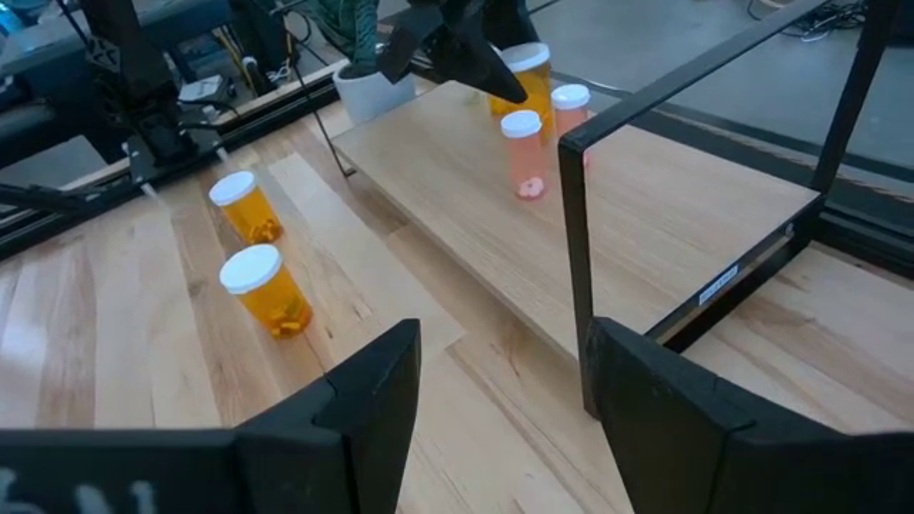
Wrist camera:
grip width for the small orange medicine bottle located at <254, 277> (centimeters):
4.0
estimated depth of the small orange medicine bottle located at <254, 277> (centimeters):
32.8
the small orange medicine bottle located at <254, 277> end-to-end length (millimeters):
76
